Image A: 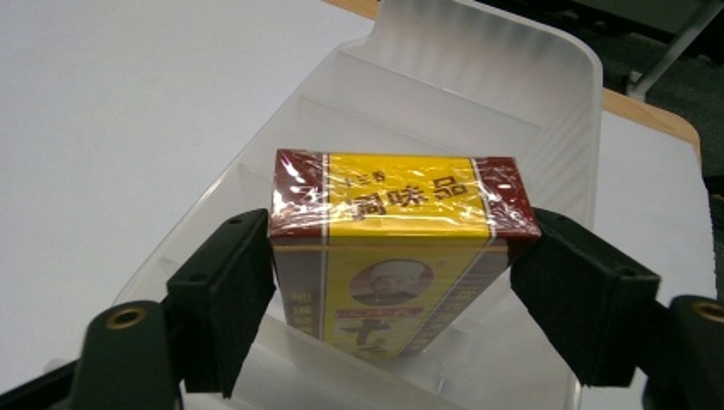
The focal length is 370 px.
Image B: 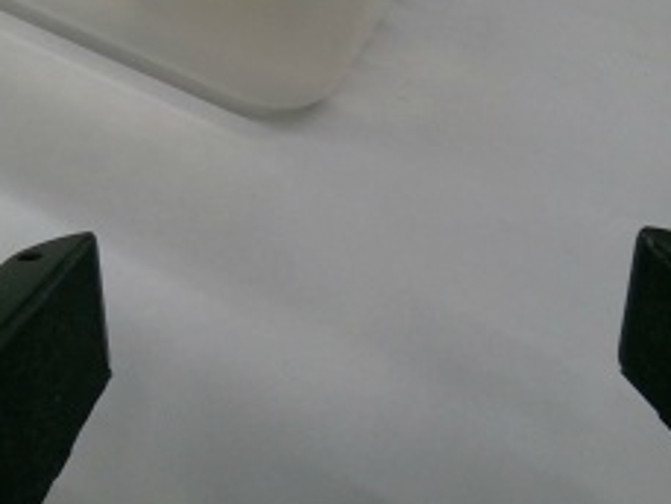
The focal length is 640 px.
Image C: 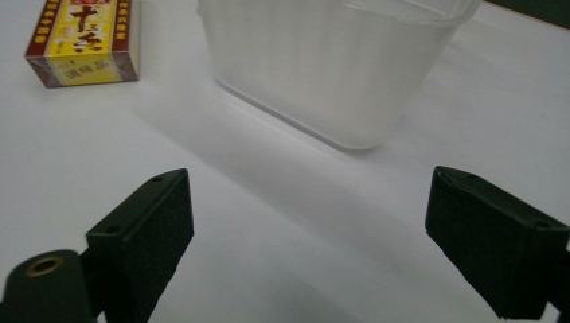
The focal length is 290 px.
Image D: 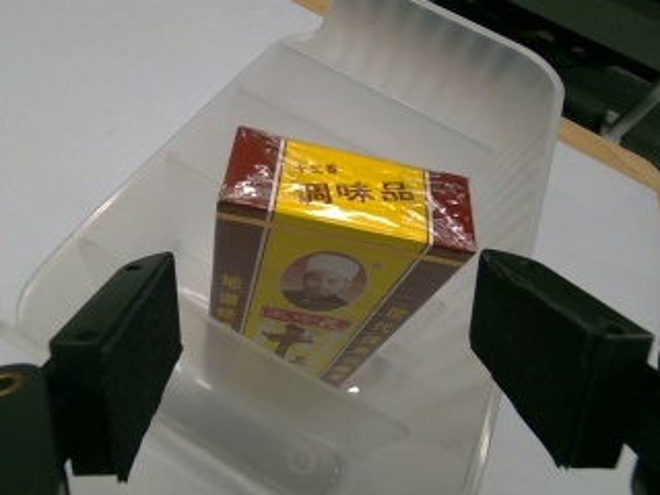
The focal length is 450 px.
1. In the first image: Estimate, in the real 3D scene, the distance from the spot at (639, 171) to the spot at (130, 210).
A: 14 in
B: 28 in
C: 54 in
A
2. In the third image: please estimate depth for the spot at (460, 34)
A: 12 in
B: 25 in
A
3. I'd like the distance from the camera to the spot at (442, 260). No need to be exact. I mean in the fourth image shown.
4 in
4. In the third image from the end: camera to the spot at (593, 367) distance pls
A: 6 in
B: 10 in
A
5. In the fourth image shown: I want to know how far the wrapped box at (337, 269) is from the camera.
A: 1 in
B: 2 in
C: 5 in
C
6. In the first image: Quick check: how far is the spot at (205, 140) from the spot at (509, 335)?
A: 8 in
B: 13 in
A
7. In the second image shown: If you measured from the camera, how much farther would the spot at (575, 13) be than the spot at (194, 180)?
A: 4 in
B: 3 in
A
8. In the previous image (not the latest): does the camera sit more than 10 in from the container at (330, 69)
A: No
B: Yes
A
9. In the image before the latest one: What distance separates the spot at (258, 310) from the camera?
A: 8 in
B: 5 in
B
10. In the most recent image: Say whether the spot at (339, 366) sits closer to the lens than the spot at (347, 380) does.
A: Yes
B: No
A
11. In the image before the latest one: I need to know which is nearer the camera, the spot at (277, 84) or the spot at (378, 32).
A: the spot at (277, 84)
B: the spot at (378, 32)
B
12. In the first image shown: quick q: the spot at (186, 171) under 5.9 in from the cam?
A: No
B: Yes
A
